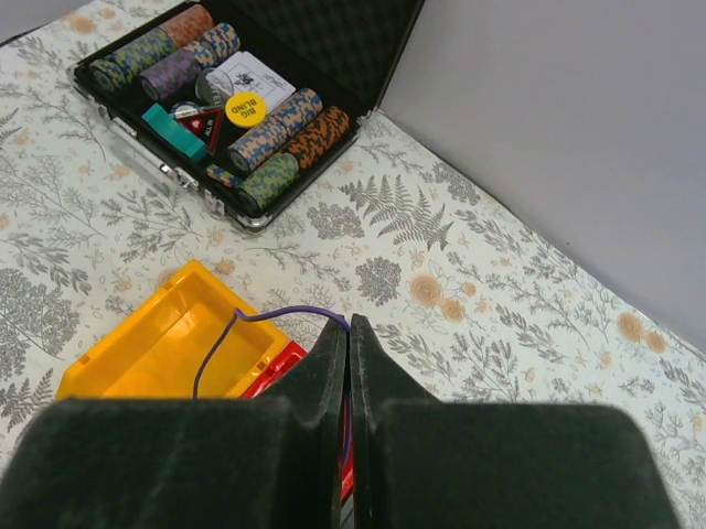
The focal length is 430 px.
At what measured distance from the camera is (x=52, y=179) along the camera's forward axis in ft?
1.586

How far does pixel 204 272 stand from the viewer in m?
0.401

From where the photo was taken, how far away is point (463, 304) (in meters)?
0.535

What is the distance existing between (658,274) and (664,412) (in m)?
0.174

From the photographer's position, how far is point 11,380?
40.4cm

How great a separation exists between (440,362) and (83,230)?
16.72 inches

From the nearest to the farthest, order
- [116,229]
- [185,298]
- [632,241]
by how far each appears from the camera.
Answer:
1. [185,298]
2. [116,229]
3. [632,241]

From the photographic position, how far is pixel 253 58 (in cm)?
57.0

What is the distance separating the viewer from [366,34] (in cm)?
48.8

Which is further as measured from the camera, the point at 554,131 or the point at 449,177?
the point at 449,177

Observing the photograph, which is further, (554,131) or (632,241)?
(632,241)

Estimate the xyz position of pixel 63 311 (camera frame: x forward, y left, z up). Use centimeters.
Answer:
(43.5, 29.4, -4.3)

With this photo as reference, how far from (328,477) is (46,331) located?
1.562 ft

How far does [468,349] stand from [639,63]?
0.332 metres

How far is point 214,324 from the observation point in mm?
460

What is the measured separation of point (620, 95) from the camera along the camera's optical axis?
41.3 cm

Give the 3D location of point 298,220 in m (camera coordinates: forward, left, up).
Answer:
(0.529, 0.067, 0.059)

